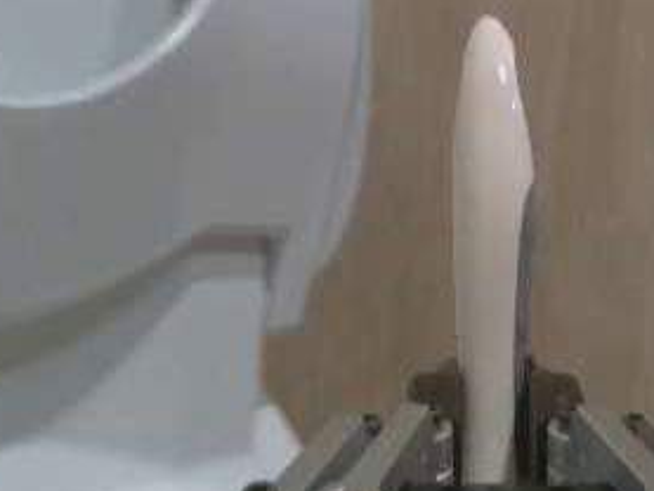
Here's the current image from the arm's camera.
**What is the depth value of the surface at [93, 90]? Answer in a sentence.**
The distance from the camera to the surface at [93, 90] is 30.4 centimeters.

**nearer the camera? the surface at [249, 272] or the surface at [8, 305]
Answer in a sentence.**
The nearer to the camera, of the surface at [249, 272] and the surface at [8, 305], is the surface at [8, 305].

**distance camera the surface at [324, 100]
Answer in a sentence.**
Measured from the camera, the surface at [324, 100] is 40.1 centimeters away.

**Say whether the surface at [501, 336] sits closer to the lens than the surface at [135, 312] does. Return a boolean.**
True

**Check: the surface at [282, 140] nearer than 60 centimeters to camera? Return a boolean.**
True

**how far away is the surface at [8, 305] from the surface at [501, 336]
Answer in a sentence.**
The surface at [8, 305] lies at a distance from the surface at [501, 336] of about 19.8 centimeters.

